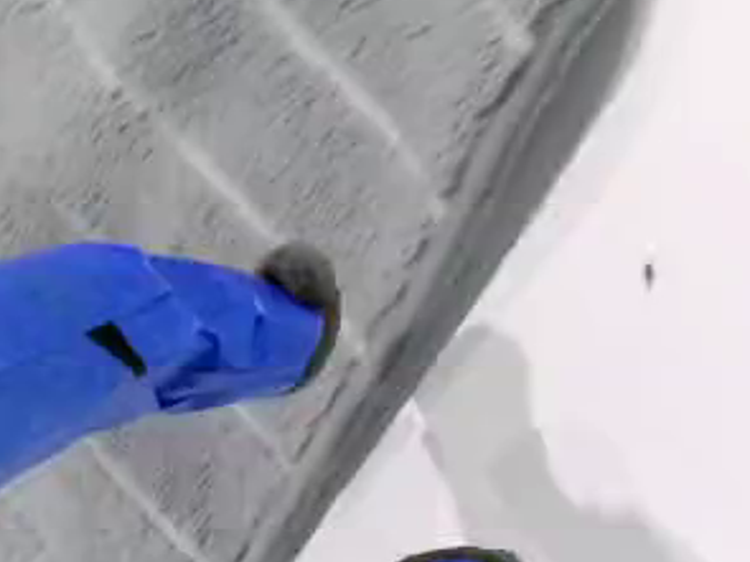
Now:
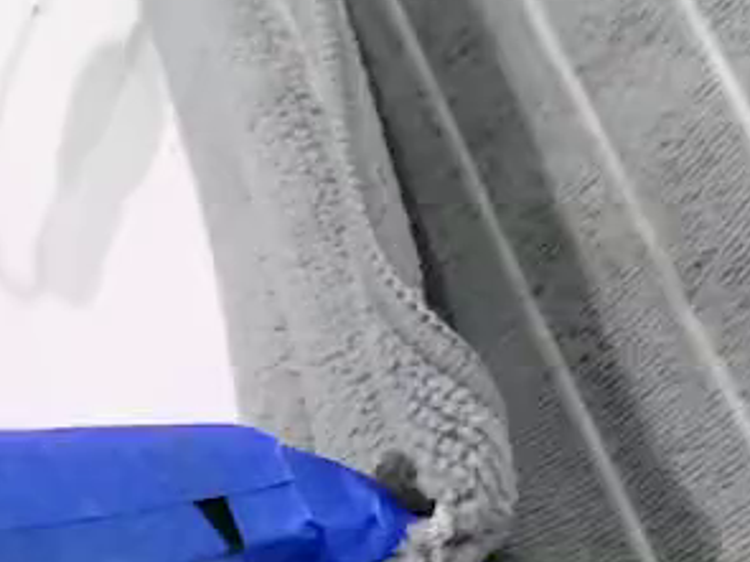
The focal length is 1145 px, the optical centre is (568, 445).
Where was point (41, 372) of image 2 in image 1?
out of view
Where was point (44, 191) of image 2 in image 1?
out of view
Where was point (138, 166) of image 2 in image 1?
out of view
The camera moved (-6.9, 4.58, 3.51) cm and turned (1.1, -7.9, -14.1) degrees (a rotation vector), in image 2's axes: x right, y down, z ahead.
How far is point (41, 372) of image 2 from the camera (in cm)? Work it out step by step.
Same point in image 1: out of view, so can't triangulate
Depth ≈ 31.0 cm
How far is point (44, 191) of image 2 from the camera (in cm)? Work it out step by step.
Same point in image 1: out of view, so can't triangulate
Depth ≈ 31.1 cm
